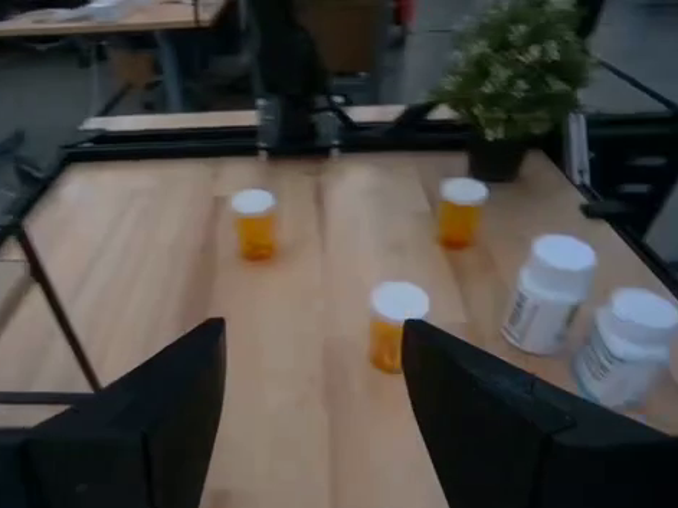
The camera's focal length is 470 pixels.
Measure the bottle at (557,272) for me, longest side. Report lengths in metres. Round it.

Roughly 0.10m at its longest.

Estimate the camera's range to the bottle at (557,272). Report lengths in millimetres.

Maybe 348mm.

